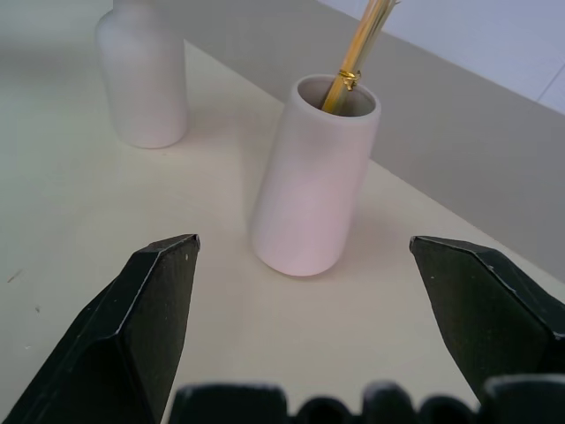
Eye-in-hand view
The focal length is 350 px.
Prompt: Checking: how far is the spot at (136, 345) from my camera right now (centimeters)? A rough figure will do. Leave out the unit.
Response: 6

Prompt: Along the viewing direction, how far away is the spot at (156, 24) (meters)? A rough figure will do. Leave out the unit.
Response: 0.28

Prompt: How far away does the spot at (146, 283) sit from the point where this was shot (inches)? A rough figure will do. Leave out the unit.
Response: 3

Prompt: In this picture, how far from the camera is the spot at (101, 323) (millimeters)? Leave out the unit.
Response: 60

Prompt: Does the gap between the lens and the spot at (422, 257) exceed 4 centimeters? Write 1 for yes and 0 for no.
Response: 1

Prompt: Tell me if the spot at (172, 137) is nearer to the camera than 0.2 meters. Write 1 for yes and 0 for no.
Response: 0

